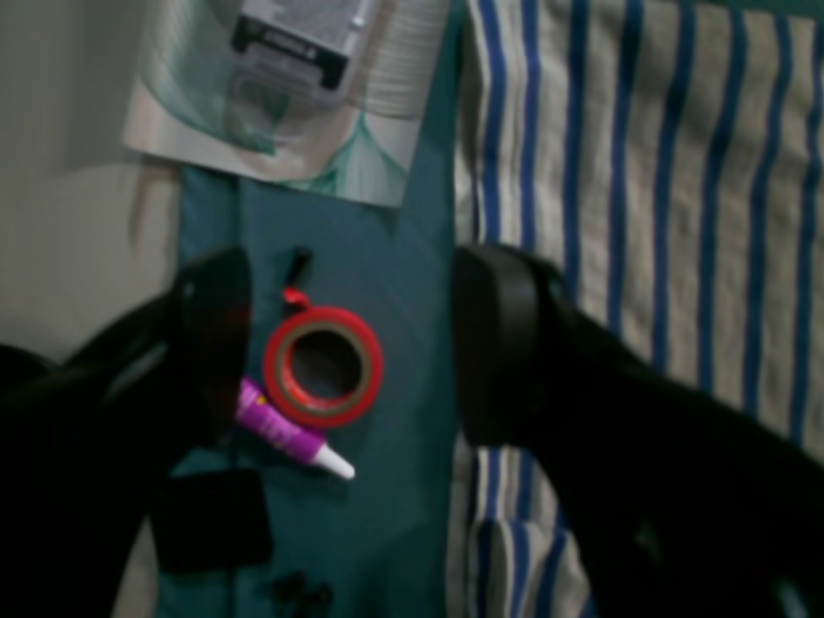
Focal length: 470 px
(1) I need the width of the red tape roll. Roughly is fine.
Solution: I'd estimate 5 centimeters.
